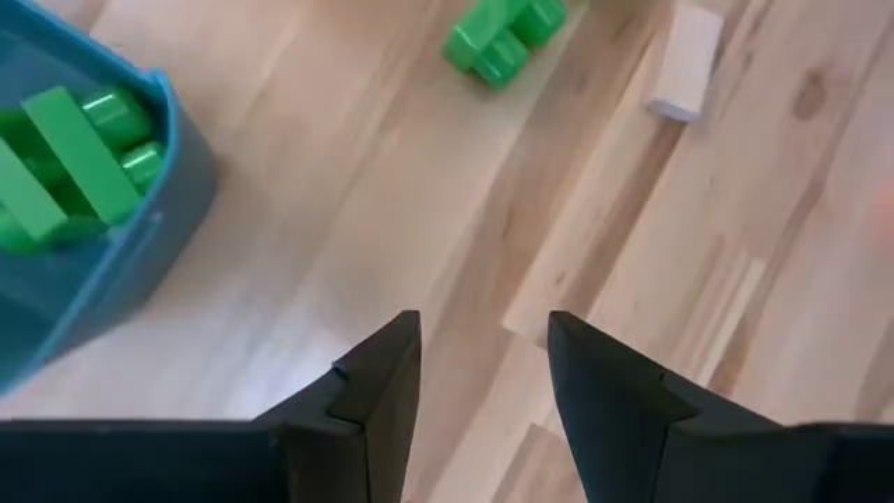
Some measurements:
In the wrist camera view, aligning the jaws with the bright green block at (53, 112) takes a move of 0.189 m to the left and 0.047 m up.
Lining my fingers up with the dark teal bin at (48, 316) takes a sideways move of 0.215 m to the left.
In the pointing direction, the distance still to close between the jaws and the dark teal bin is 0.105 m.
The bright green block at (53, 112) appears at a camera distance of 0.201 m.
